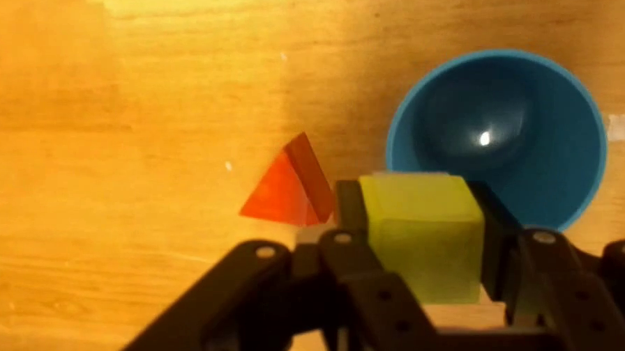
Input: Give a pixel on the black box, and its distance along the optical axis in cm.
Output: No black box in view.
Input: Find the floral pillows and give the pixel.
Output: Floral pillows not visible.
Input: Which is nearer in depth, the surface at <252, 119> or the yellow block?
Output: The yellow block.
